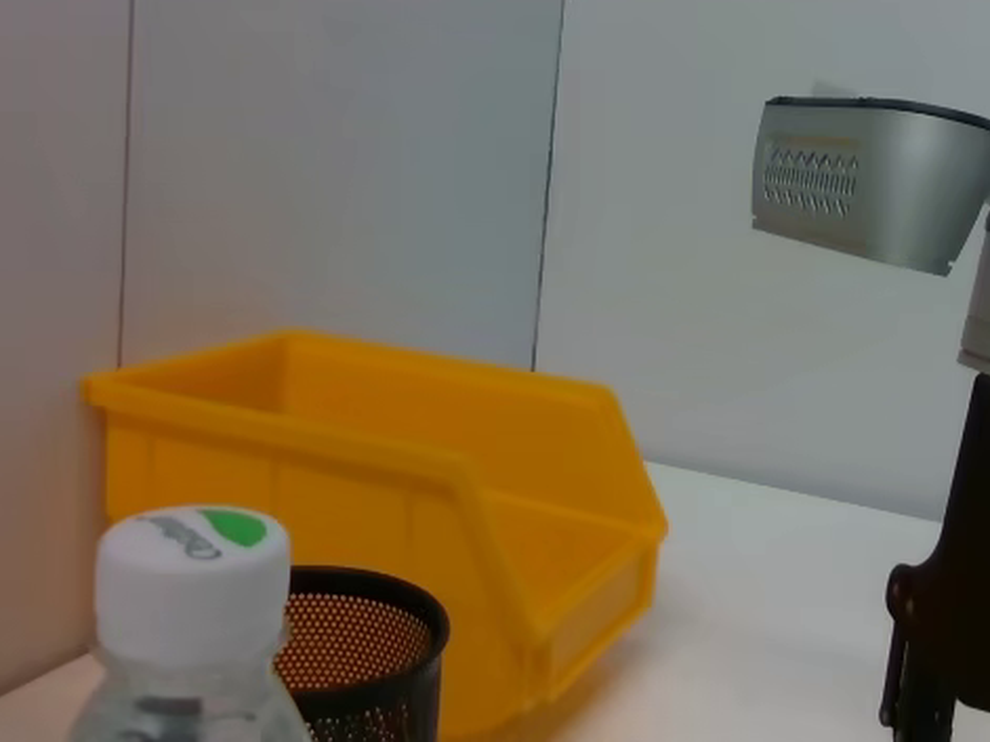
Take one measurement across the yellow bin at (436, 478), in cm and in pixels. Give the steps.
Actual size: about 23.6 cm
Edges: (108, 484), (652, 584)
Size in the image = sqrt((652 - 108)^2 + (584 - 484)^2) = 553 px
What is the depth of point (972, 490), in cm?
42.2
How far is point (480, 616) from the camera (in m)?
0.48
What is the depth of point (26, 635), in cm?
52.2
